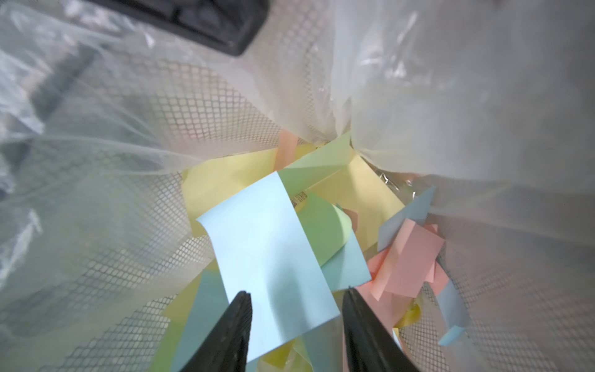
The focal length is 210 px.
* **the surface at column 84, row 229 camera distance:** 90 millimeters.
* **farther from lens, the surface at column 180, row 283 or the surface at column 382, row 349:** The surface at column 180, row 283.
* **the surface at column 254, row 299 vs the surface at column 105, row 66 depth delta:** 48 millimeters.
